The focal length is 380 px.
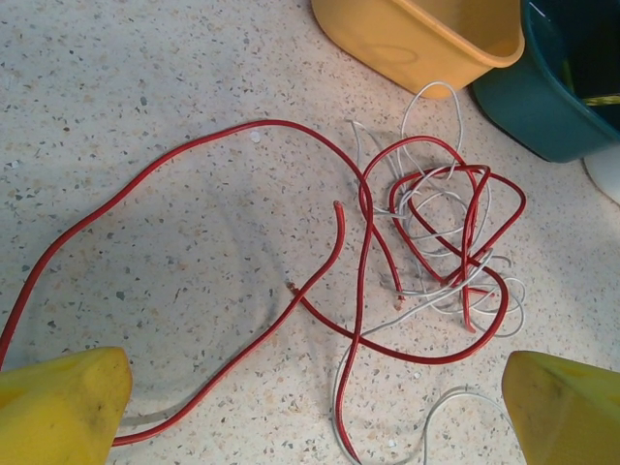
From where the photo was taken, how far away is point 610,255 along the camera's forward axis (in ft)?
1.204

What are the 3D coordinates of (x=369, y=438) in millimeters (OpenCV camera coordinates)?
(32, 111, 201)

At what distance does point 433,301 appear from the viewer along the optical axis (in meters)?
0.243

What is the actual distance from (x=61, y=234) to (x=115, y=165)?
0.042 meters

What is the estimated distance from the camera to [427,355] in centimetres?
23.5

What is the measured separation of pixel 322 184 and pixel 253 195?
47 millimetres

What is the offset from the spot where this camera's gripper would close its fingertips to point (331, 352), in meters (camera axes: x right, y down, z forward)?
(0.011, 0.032, 0.114)

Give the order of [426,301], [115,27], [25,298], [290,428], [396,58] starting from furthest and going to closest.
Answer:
[396,58], [426,301], [115,27], [290,428], [25,298]

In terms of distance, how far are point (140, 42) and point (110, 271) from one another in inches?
5.24

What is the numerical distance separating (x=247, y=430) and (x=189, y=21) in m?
0.235

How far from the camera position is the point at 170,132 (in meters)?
0.205

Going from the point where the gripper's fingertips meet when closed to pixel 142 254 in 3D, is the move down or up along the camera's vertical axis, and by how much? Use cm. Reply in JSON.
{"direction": "up", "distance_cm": 2.4}

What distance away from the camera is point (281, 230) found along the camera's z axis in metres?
0.216

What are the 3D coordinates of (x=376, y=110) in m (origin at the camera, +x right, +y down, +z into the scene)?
(0.050, -0.090, 0.281)

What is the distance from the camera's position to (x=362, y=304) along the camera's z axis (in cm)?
21.7

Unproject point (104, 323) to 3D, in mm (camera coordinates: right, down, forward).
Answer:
(-90, 40, 164)

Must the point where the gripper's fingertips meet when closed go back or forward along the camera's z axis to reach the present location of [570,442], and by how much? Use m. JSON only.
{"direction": "back", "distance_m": 0.023}

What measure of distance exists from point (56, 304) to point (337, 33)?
24.1 cm

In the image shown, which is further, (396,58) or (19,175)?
(396,58)

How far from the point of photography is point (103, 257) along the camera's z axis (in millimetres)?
172

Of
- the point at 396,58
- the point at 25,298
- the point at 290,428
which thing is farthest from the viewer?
the point at 396,58

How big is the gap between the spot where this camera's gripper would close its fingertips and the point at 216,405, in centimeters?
10.3

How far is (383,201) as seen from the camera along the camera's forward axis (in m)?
0.257

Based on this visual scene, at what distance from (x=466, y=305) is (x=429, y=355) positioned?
0.145 ft

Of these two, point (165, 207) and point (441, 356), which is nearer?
point (165, 207)

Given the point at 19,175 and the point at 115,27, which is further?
the point at 115,27

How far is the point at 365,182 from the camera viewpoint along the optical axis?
23.3 centimetres
